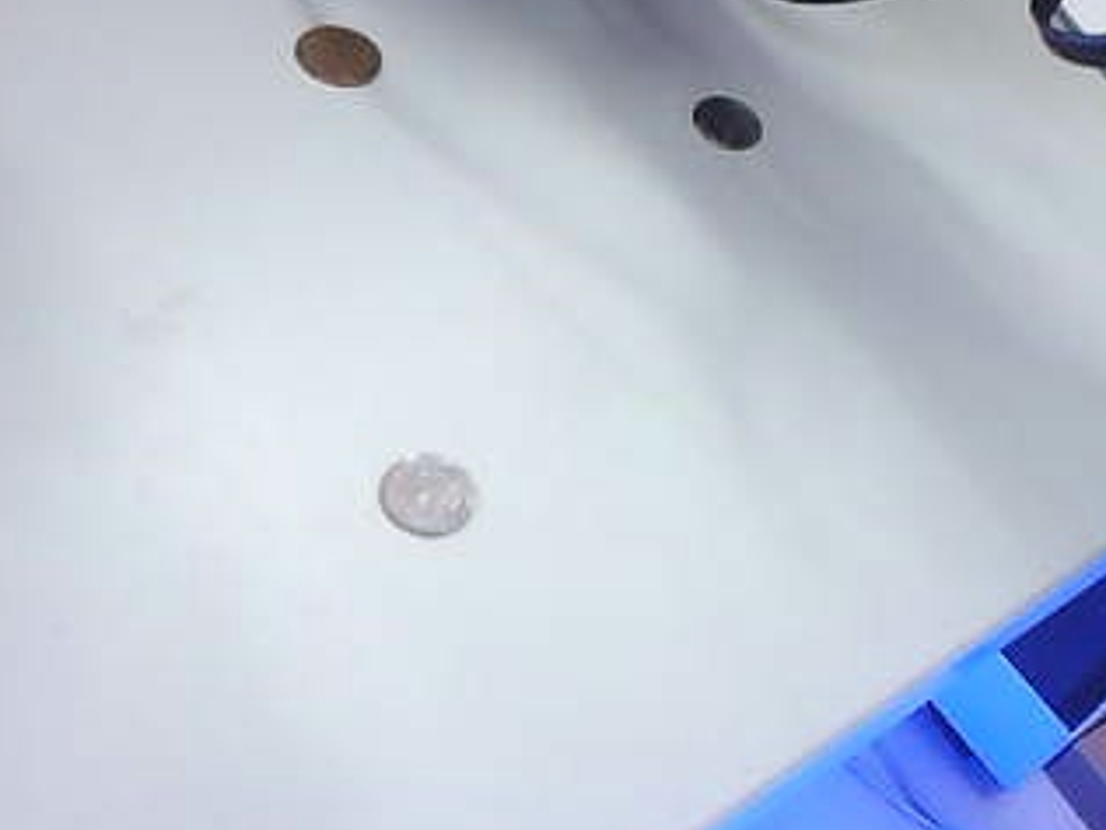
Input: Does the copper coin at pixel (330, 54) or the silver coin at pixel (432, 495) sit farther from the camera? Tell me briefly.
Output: The copper coin is more distant.
